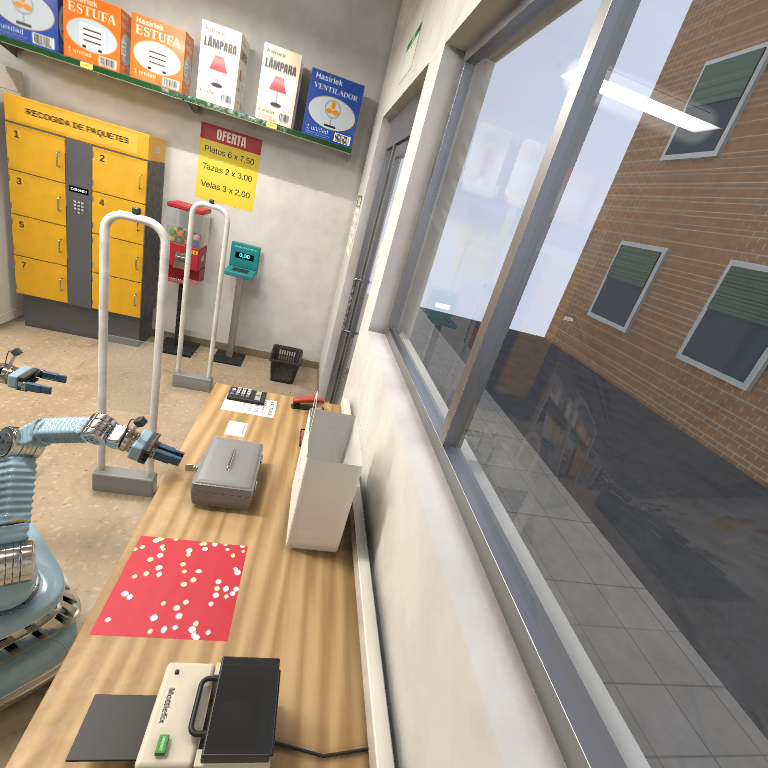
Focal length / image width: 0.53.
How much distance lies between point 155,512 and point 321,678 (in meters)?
0.61

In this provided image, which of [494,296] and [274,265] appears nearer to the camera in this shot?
[494,296]

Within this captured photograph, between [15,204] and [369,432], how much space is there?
144.92 inches

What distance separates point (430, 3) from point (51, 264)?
3417 mm

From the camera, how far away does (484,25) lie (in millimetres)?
1293

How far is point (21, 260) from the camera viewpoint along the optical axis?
3429mm

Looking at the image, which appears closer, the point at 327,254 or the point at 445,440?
the point at 445,440

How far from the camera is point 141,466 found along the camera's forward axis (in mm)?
2519

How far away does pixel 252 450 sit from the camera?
4.438ft

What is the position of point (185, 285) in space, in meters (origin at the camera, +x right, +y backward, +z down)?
(-1.487, -3.144, -0.738)

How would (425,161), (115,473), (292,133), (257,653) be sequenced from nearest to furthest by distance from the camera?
(257,653) → (425,161) → (115,473) → (292,133)

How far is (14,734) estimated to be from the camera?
1.31 metres

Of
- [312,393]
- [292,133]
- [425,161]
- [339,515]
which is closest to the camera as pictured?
[339,515]

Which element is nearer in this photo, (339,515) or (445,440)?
(445,440)

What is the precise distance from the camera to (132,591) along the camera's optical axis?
91.8 centimetres

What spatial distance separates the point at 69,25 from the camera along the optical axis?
294.7 cm

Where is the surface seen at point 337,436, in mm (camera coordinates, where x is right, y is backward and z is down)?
(-146, -1319, 165)

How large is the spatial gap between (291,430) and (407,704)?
1.08 m

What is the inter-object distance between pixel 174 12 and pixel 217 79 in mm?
652

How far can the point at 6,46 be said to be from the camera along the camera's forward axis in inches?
121.23

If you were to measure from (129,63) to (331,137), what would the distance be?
1599mm

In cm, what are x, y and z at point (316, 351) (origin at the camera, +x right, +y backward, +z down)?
(-72.4, -450.2, -34.9)

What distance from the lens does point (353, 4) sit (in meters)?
3.33
